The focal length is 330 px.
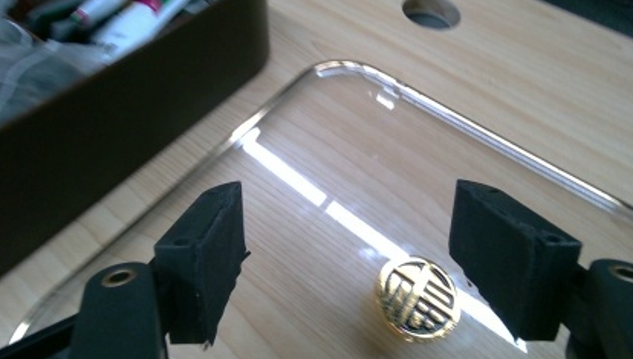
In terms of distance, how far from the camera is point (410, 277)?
0.481 ft

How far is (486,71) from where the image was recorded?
243 millimetres

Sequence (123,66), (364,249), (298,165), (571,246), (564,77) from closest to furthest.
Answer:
(571,246)
(123,66)
(364,249)
(298,165)
(564,77)

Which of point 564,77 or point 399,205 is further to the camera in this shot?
point 564,77

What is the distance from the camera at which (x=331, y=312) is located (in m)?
0.152

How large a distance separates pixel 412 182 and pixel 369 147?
0.033 m

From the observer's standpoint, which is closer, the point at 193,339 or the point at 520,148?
the point at 193,339

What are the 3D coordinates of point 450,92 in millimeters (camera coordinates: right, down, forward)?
(93, -61, 229)

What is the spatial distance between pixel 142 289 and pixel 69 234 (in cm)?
13.5

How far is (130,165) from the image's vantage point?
174 mm

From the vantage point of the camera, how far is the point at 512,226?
0.240 ft

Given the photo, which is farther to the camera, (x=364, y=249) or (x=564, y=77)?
(x=564, y=77)

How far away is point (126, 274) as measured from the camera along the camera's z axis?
0.213ft

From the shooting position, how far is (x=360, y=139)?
20.3 cm

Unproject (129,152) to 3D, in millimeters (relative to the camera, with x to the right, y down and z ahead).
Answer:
(-95, -14, 168)

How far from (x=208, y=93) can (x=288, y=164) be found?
62mm

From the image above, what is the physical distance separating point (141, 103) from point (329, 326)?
0.445ft

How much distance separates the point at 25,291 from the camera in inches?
5.81

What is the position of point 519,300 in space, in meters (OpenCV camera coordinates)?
(0.044, 0.026, 0.071)

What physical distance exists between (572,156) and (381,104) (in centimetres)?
12.5

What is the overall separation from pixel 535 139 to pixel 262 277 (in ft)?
0.625

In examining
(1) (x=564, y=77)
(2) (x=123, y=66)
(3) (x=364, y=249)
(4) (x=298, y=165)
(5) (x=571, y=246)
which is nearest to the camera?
(5) (x=571, y=246)

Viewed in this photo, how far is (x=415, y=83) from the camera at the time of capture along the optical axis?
0.232 meters
